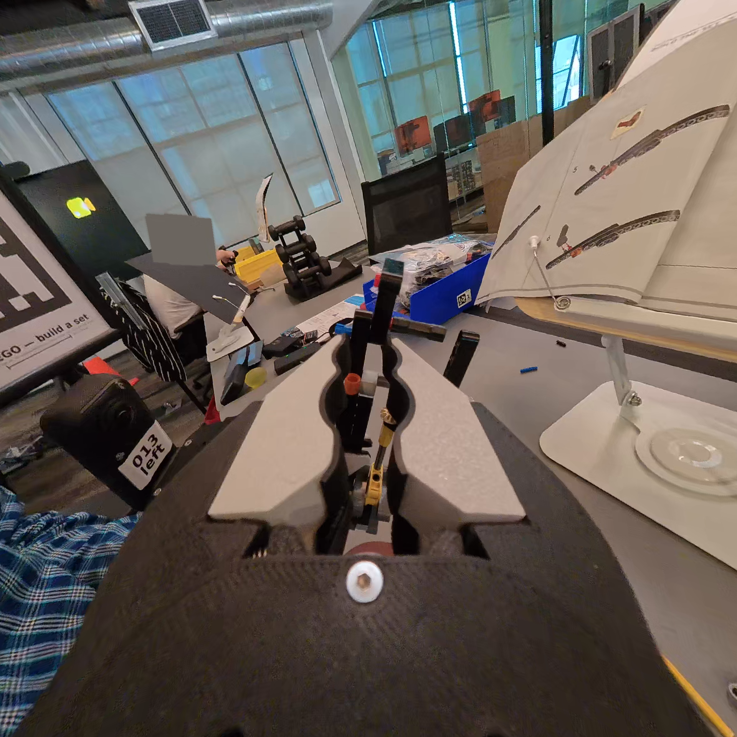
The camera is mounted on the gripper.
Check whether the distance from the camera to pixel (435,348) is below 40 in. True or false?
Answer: true
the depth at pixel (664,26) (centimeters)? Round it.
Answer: It's about 28 cm away.
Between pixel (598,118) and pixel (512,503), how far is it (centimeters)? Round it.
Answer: Looks like 39 cm.
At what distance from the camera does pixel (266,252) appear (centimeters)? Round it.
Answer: It's about 191 cm away.
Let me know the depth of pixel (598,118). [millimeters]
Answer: It's about 291 mm away.
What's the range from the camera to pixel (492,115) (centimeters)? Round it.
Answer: Estimated at 480 cm.
